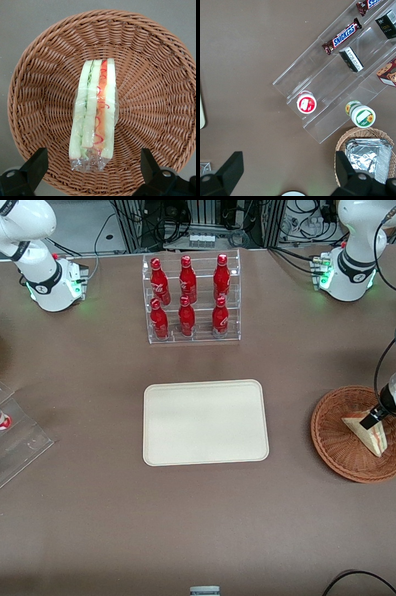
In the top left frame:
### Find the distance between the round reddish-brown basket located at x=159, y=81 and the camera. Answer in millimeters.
About 264 millimeters.

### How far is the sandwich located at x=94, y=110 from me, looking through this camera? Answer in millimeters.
Approximately 190 millimeters.

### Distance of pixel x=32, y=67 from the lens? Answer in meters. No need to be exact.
The camera is 0.24 meters from pixel x=32, y=67.

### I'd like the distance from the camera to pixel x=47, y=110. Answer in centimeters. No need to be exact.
It's about 28 centimeters away.

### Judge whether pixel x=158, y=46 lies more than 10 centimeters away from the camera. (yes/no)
Yes

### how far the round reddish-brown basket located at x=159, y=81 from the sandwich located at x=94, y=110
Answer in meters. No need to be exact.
They're about 0.14 meters apart.

